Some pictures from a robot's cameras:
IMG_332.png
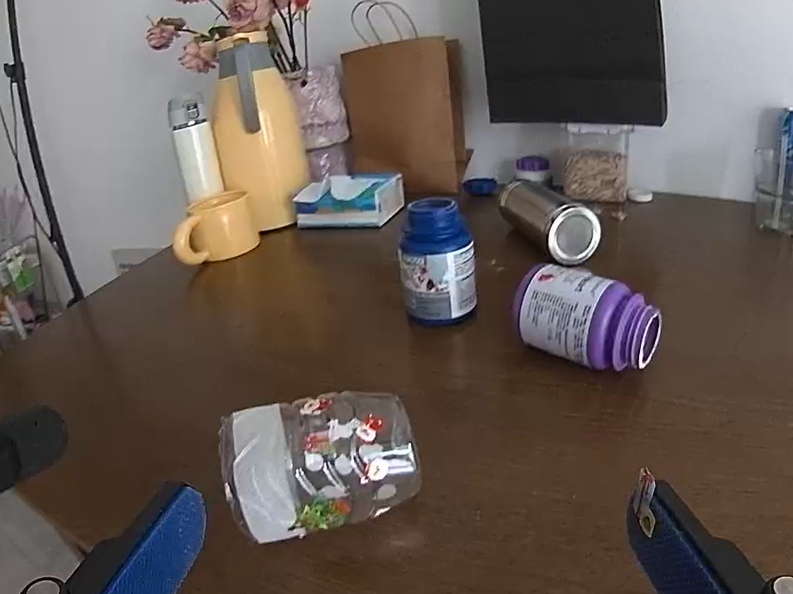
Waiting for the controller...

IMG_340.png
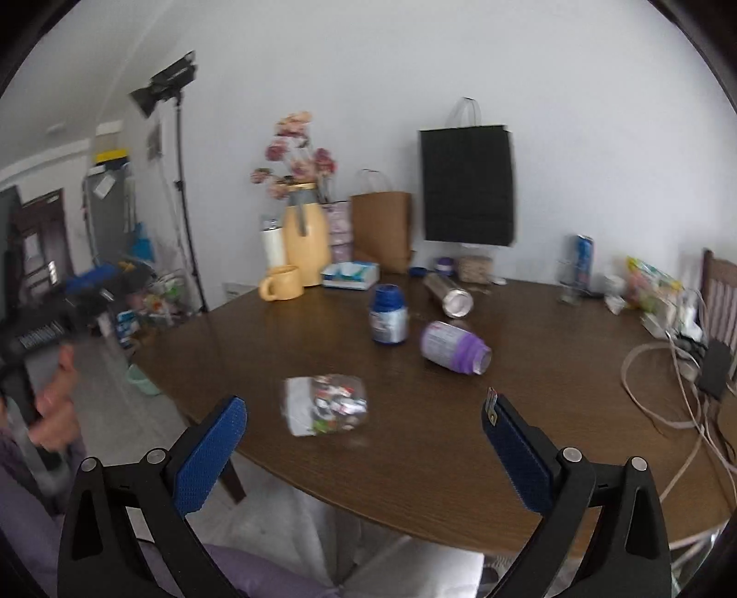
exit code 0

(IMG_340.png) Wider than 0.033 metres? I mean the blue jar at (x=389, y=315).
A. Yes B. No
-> A. Yes
